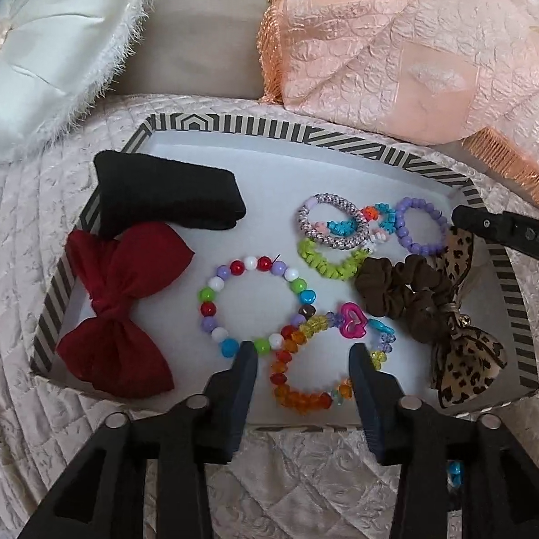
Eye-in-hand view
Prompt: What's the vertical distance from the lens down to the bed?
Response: It's 0.157 m up.

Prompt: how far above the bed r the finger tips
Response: The tips are 0.028 m up.

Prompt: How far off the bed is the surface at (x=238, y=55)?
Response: It's 0.040 m up.

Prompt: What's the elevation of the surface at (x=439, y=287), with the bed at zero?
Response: Its height is 0.020 m.

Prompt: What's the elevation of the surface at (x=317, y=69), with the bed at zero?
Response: Its height is 0.052 m.

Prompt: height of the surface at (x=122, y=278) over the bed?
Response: Its height is 0.019 m.

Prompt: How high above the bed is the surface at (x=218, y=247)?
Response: It's 0.000 m up.

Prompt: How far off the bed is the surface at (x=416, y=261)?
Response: Its height is 0.031 m.

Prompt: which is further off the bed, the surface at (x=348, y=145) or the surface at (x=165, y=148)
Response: The surface at (x=348, y=145) is higher.

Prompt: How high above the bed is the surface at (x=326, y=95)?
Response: It's 0.019 m up.

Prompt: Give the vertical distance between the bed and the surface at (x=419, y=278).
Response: It's 0.026 m up.

